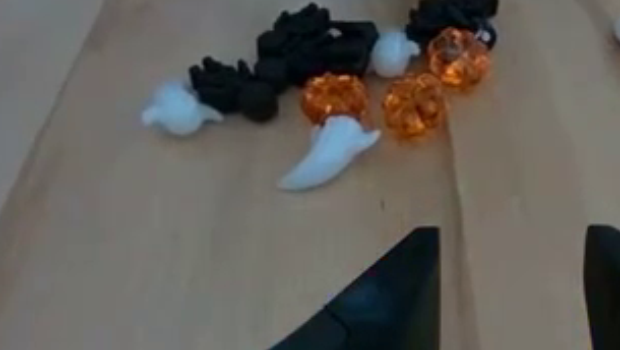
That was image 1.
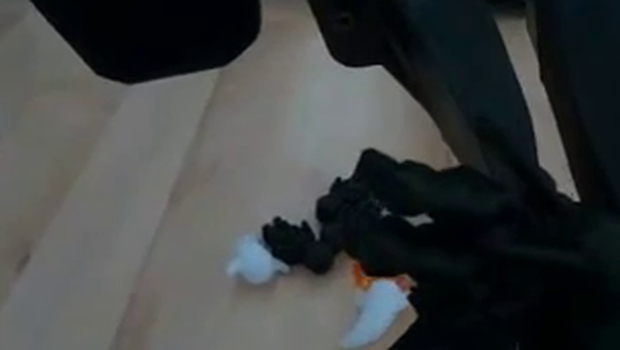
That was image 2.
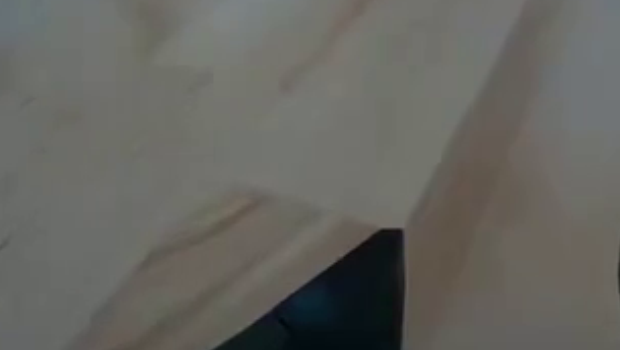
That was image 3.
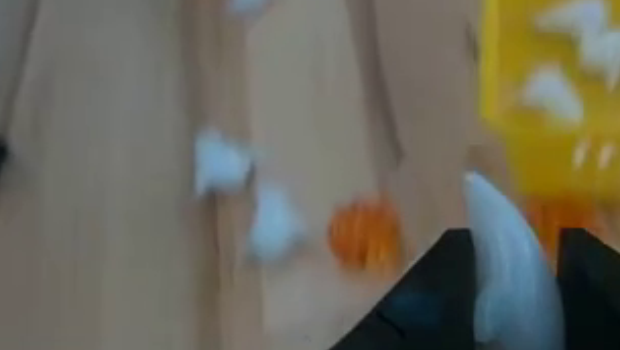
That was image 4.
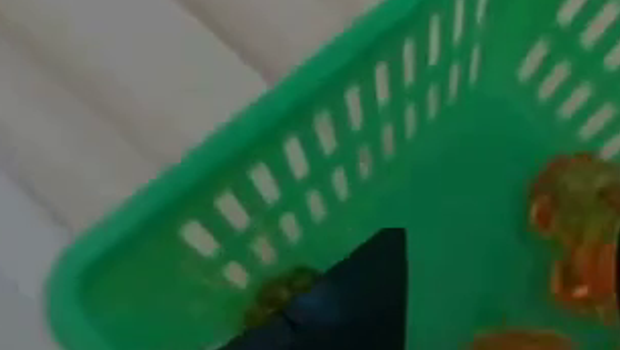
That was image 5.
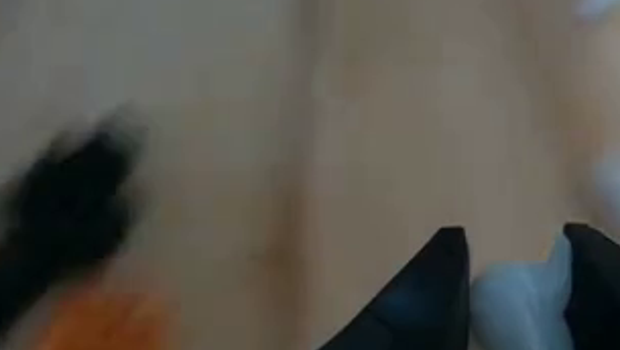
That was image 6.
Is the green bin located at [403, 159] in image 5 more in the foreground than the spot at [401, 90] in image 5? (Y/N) N
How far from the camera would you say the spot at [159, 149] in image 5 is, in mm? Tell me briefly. Estimated at 163 millimetres.
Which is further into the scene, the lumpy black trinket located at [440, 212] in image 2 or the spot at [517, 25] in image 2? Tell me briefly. The spot at [517, 25] in image 2 is further away.
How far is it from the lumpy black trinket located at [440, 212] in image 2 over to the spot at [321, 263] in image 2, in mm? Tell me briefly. They're about 198 millimetres apart.
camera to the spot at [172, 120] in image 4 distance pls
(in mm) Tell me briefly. Roughly 268 millimetres from the viewpoint.
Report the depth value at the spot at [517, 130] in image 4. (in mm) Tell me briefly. Roughly 165 millimetres.
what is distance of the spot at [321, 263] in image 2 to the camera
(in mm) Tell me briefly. I'd estimate 282 millimetres.
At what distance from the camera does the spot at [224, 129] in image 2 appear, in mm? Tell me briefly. Estimated at 370 millimetres.
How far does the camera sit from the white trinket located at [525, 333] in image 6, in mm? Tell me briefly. I'd estimate 83 millimetres.
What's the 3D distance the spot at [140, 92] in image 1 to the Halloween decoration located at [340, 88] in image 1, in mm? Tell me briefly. Just about 73 millimetres.
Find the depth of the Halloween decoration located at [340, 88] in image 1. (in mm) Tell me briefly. About 229 millimetres from the camera.
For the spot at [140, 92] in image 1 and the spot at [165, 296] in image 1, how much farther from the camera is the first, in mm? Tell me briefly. Close to 61 millimetres.
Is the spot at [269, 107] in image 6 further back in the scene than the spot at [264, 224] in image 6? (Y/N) Y
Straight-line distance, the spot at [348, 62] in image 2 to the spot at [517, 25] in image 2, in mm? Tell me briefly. Close to 377 millimetres.
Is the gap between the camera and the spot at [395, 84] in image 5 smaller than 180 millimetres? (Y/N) Y
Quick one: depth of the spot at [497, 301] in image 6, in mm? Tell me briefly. It's about 85 millimetres away.
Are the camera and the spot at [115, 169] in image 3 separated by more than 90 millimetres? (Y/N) Y
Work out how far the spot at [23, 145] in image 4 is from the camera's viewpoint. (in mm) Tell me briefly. Somewhere near 277 millimetres.
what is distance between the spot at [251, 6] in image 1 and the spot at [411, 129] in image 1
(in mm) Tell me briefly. About 104 millimetres.
